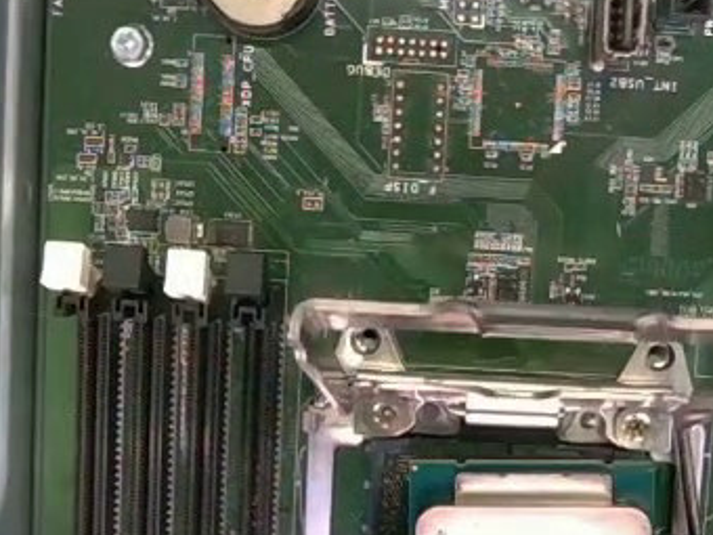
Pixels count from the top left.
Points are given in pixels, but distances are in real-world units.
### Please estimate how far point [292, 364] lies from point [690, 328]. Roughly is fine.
8cm

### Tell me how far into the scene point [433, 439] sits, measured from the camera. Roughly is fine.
16cm

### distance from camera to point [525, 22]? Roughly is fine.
15cm

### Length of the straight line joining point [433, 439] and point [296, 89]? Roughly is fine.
7cm

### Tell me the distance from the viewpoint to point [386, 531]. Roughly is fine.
16cm

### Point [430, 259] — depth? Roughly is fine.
16cm

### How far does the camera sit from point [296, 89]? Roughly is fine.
16cm

